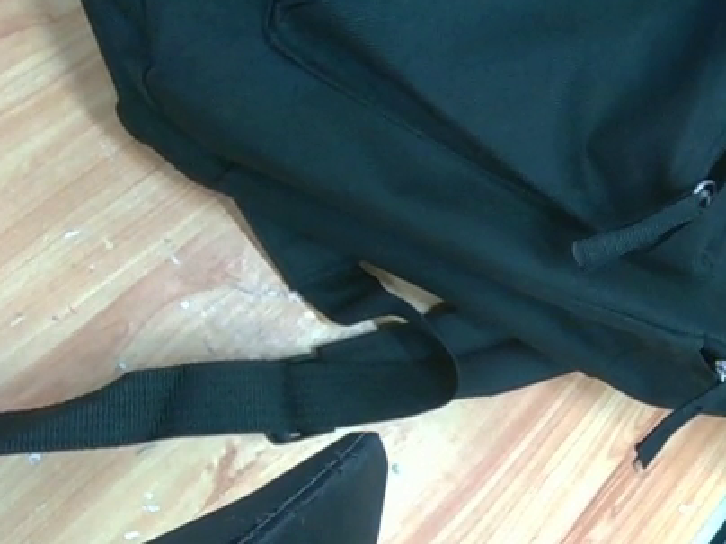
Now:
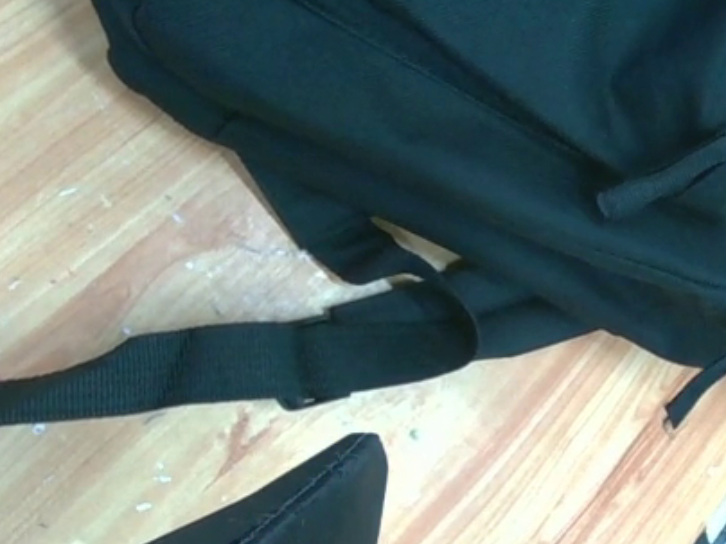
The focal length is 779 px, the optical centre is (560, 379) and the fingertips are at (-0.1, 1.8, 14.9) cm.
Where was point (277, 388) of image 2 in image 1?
[265, 423]
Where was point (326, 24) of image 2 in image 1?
[324, 86]
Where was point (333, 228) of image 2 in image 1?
[323, 272]
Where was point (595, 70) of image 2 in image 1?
[573, 135]
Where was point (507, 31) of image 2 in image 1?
[493, 96]
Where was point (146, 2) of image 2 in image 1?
[156, 63]
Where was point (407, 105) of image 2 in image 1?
[397, 160]
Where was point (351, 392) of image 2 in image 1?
[336, 427]
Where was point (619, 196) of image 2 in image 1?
[592, 247]
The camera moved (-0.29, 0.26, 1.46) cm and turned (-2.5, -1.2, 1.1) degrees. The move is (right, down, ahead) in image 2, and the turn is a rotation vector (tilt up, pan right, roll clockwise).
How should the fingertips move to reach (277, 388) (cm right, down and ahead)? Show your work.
Match in image 1: (265, 423)
Lens distortion: small
Without the rotation = (265, 423) rotated by (2.5, 1.2, -1.1) degrees = (285, 394)
Parallax in x = 285 - 277 = 8 px, too small to triangulate
Depth ≈ 25.3 cm
Right of the camera = (x - centre x) · depth / focal length = (277 - 560) · 25.3 / 779 = -9.2 cm
Down from the camera = (y - centre y) · depth / focal length = (388 - 379) · 25.3 / 779 = 0.3 cm
From the fingertips = (right, down, depth) - fingertips = (-9.2, 0.3, 25.3) - (-0.1, 1.8, 14.9) = (-9.1, -1.5, 10.4) cm
Would the fingertips close on that exact spot? no
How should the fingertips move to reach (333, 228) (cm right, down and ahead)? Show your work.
Match in image 1: (323, 272)
Lens distortion: small
Without the rotation = (323, 272) rotated by (2.5, 1.2, -1.1) degrees = (337, 242)
Parallax in y = 242 - 228 = 14 px
Pixels from centre = 242 - 379 = -137 px
Depth = (focal length · move down - pixels from centre · move ahead) / parallax = (779 · 0.26 - (-137) · 1.46) / 14 = (202.54 - (-200.02)) / 14 = 402.56 / 14 = 28.8 cm
Right of the camera = (x - centre x) · depth / focal length = (333 - 560) · 28.8 / 779 = -8.4 cm
Down from the camera = (y - centre y) · depth / focal length = (228 - 379) · 28.8 / 779 = -5.6 cm
From the fingertips = (right, down, depth) - fingertips = (-8.4, -5.6, 28.8) - (-0.1, 1.8, 14.9) = (-8.3, -7.4, 13.9) cm
Would the fingertips close on that exact spot? no
